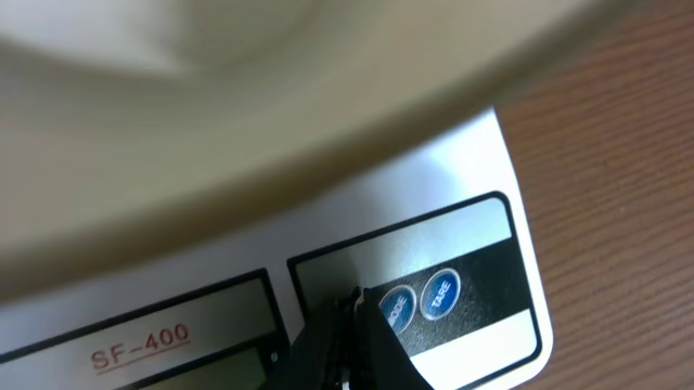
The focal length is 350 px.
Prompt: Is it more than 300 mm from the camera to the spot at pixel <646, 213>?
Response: no

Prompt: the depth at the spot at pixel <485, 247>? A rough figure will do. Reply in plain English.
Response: Around 106 mm.

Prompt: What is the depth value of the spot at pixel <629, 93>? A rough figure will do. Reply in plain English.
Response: Approximately 142 mm.

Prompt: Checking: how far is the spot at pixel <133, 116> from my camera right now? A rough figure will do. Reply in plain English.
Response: I'd estimate 98 mm.

